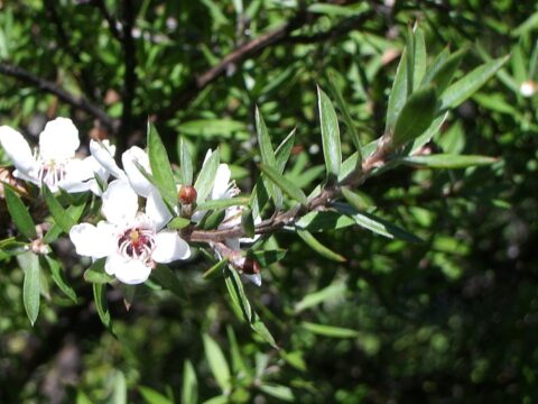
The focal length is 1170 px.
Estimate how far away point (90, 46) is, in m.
0.250
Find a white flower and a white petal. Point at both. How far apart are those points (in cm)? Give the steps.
White flower: pixel (130, 233), depth ≈ 15.7 cm
White petal: pixel (17, 150), depth ≈ 16.8 cm
Offset across the image ≈ 2.0 cm
Depth offset = 16.8 - 15.7 = 1.1 cm
Straight-line distance = sqrt(offset across the image^2 + depth offset^2) = sqrt(2.0^2 + 1.1^2) = 2.3 cm
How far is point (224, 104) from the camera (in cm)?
24.9
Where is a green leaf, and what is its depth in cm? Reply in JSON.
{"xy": [267, 155], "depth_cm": 15.2}
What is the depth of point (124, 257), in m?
0.155
